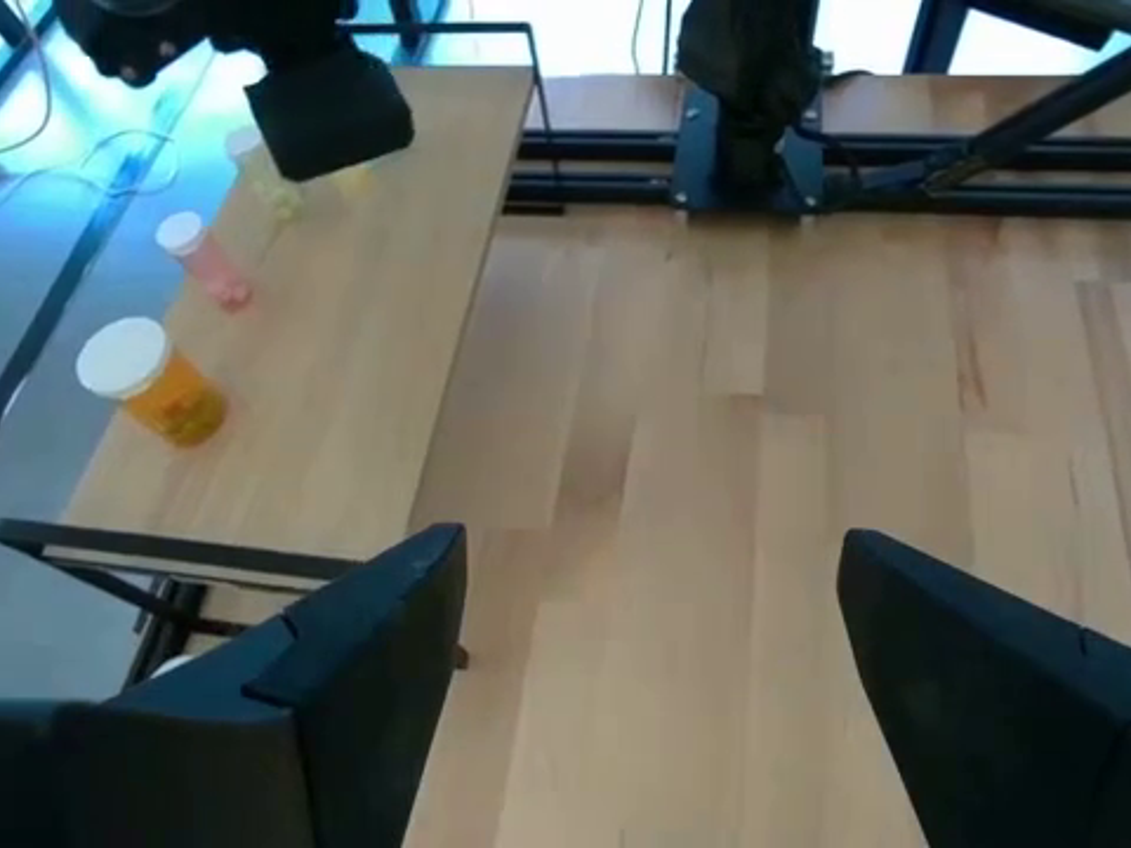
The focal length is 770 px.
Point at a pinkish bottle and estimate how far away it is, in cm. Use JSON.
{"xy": [184, 236], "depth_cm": 43.3}
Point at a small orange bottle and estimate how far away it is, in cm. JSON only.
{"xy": [137, 373], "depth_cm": 38.6}
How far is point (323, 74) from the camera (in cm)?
33.5
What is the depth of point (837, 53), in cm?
76.2
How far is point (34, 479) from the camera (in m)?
1.602
